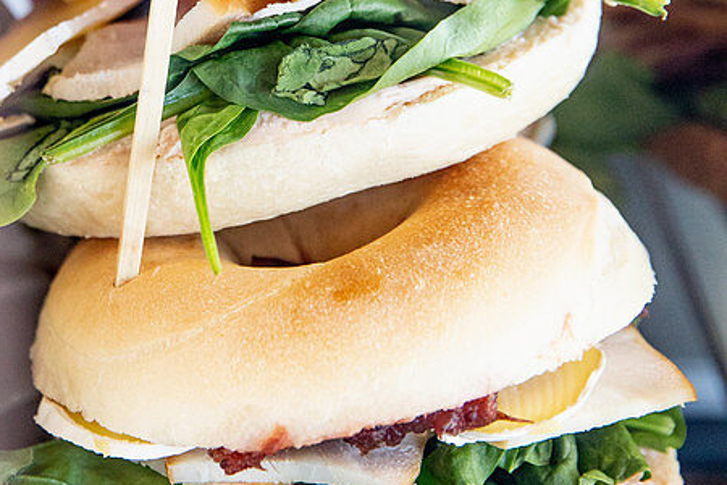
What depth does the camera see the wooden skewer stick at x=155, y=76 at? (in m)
0.339 metres
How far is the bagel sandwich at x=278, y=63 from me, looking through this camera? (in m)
0.349 metres
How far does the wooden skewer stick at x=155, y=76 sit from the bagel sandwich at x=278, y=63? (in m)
0.024 metres
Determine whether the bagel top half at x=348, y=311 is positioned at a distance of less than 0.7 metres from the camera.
yes
